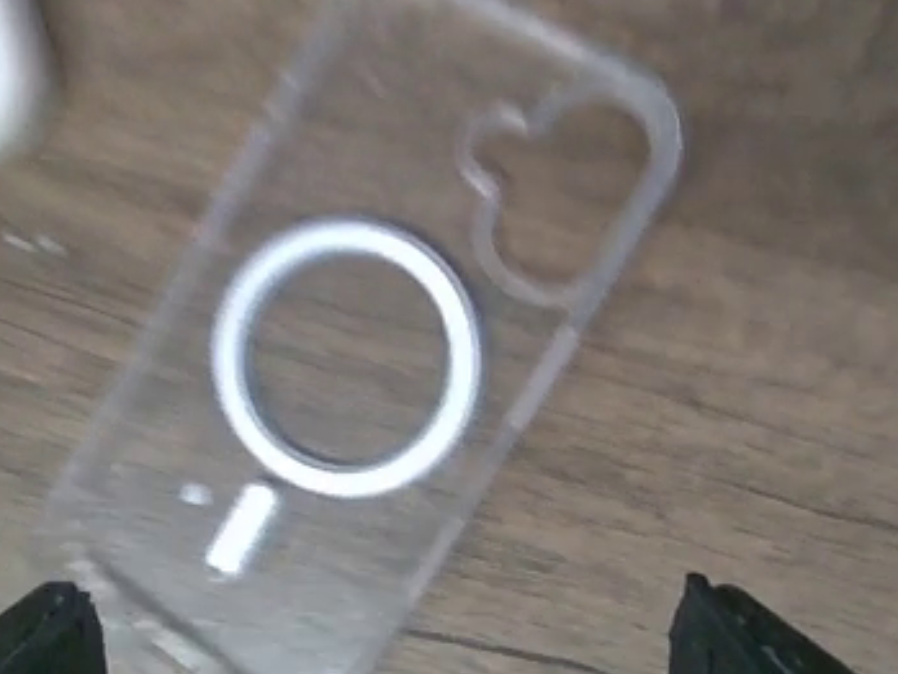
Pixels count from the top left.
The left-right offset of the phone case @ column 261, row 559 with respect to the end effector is 1.0 in to the left.
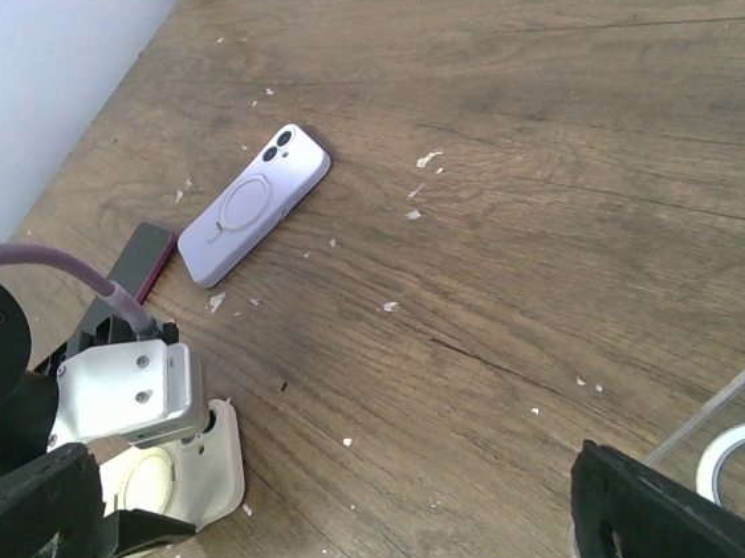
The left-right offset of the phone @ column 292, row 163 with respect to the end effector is 1.4 in to the left.
